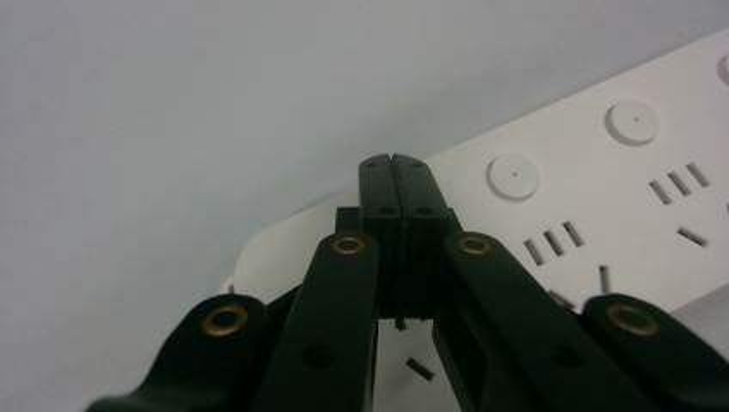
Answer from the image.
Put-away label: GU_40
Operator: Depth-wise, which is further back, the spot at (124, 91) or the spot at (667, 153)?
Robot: The spot at (124, 91)
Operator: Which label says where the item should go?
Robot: The item should go to GU_40.
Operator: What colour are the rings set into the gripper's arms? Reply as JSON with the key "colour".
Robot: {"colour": "gold"}
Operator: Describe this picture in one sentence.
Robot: A black gripper with closed fingers is in front of a long white panel with round knobs and dark slots, set against a plain pale surface.
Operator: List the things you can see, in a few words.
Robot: Black gripper, white slotted panel, round white knobs, pale surface
